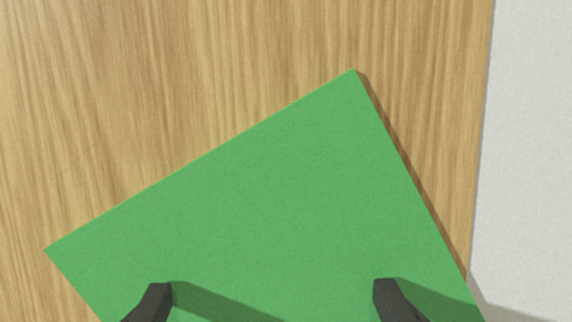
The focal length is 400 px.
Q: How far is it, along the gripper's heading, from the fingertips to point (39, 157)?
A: 0.3 inches
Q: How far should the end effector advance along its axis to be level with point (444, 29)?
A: 0.2 inches
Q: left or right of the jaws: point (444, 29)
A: Right
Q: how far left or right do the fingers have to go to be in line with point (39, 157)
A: Left 2.4 inches
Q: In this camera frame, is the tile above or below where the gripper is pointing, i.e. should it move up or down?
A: Up
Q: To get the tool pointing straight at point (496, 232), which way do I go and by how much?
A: Right 2.6 inches, up 0.5 inches
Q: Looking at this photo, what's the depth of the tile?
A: 4.3 inches
